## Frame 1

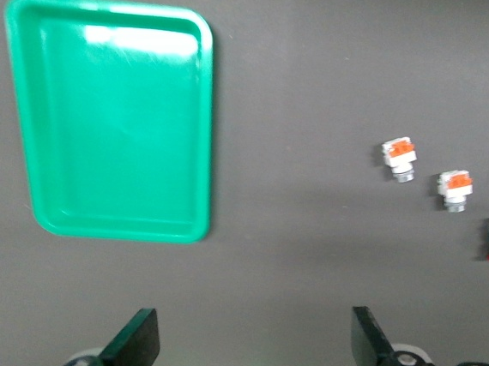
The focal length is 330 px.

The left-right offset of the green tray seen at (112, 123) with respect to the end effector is 0.24 meters left.
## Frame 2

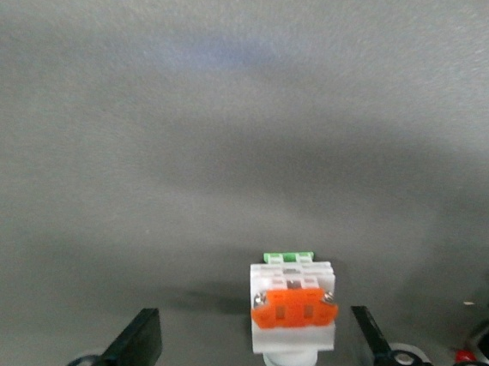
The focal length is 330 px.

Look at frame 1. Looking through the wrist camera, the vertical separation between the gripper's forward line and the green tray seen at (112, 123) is 0.15 meters up.
